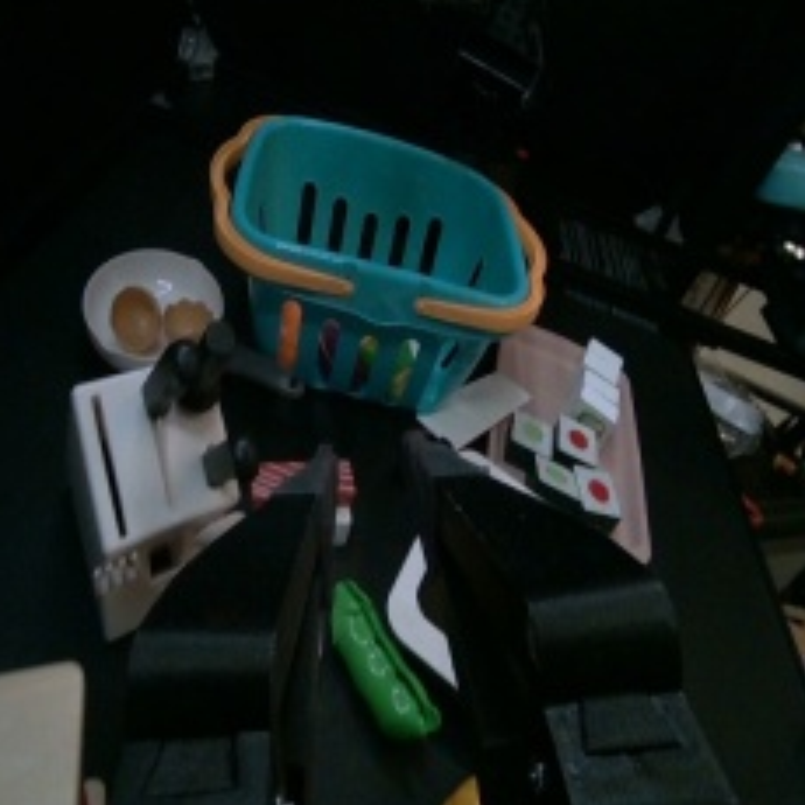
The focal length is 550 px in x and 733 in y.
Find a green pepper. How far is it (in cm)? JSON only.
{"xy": [379, 670], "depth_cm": 33.3}
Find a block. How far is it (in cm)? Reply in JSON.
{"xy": [561, 477], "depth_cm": 48.2}
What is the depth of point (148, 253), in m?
0.519
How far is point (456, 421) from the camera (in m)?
0.505
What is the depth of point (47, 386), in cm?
42.9
